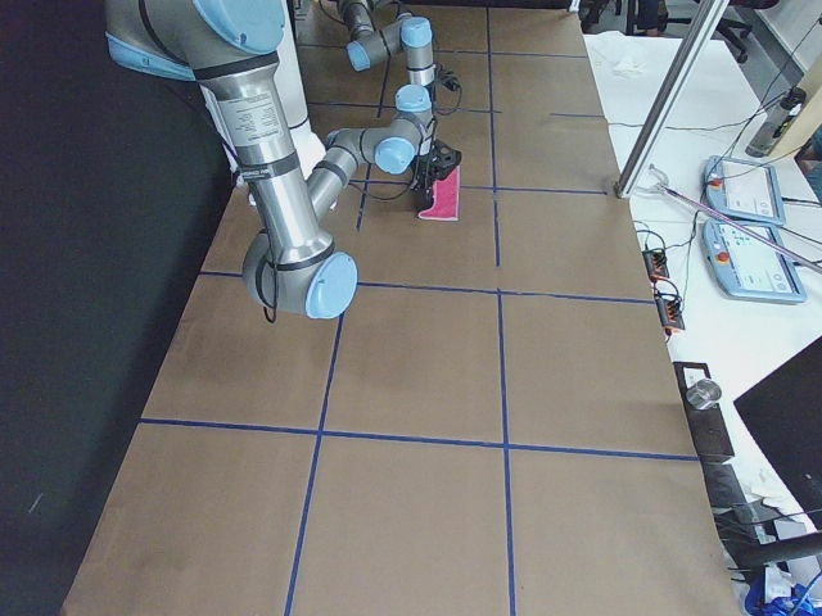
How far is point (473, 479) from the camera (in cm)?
96.8
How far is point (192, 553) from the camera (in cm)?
89.1
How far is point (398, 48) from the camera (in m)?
1.290
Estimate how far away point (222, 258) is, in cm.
129.6
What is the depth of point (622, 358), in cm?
112.3
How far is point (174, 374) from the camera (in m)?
1.099
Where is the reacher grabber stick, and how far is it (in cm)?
(663, 186), 159.5 cm
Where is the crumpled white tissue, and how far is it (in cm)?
(626, 68), 203.8 cm
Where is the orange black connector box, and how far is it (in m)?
(655, 261), 1.374 m
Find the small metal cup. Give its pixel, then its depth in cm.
(703, 394), 107.9 cm
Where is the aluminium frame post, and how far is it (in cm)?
(701, 19), 102.0 cm
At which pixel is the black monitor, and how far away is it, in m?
(781, 413), 0.890 m
